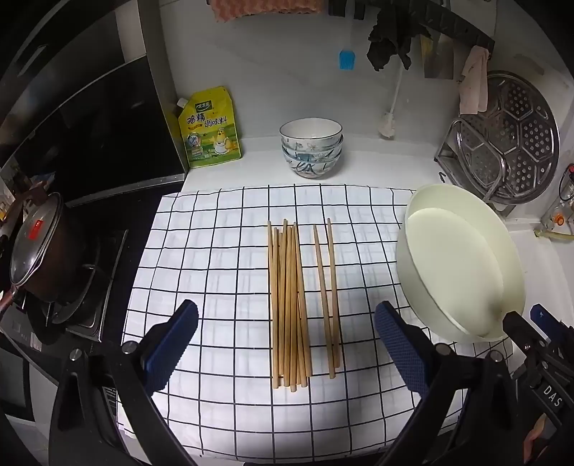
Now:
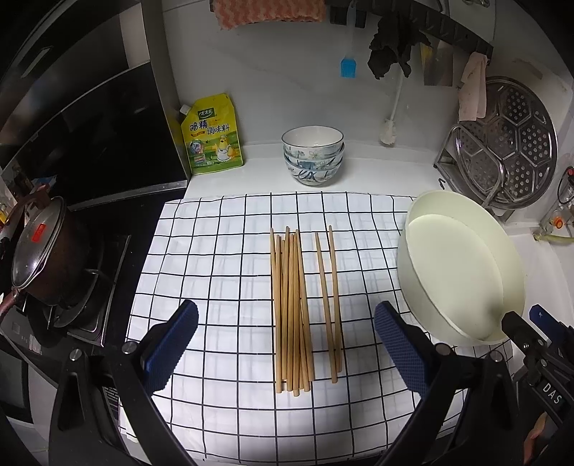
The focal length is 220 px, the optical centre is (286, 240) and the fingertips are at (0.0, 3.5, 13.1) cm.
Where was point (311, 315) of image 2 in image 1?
[309, 310]
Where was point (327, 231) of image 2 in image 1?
[325, 224]
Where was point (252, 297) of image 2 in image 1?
[249, 291]
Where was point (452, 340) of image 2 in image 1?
[451, 336]
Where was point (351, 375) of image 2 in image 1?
[349, 370]
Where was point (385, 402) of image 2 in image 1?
[384, 398]
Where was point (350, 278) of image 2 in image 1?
[349, 272]
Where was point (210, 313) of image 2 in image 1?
[206, 307]
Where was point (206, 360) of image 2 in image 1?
[203, 355]
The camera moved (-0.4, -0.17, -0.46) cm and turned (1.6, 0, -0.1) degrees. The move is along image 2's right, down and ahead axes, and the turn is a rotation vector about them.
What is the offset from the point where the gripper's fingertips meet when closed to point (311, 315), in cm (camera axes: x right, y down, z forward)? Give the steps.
Same point in image 1: (309, 310)
Lens distortion: small
Corrected for the turn = (309, 310) rotated by (-1.6, 0, 0.1) degrees = (309, 317)
Disparity in x = 309 - 311 = -2 px, too small to triangulate
Estimated depth ≈ 28.7 cm
Right of the camera ≈ 3.5 cm
Down from the camera ≈ 10.3 cm
Offset = (right, down, depth) - fingertips = (3.5, 10.3, 28.7) - (0.0, 3.5, 13.1) = (3.5, 6.8, 15.6) cm
Between the fingers? no
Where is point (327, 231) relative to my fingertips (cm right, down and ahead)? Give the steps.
Same point in image 1: (325, 224)
Lens distortion: small
Corrected for the turn = (325, 224) rotated by (-1.6, 0, 0.1) degrees = (325, 230)
Disparity in x = 325 - 327 = -2 px, too small to triangulate
Estimated depth ≈ 36.9 cm
Right of the camera = (x - centre x) × depth / focal length = (327 - 286) × 36.9 / 220 = 6.9 cm
Down from the camera = (y - centre y) × depth / focal length = (231 - 240) × 36.9 / 220 = -1.5 cm
Offset = (right, down, depth) - fingertips = (6.9, -1.5, 36.9) - (0.0, 3.5, 13.1) = (6.9, -5.0, 23.8) cm
Between the fingers? no
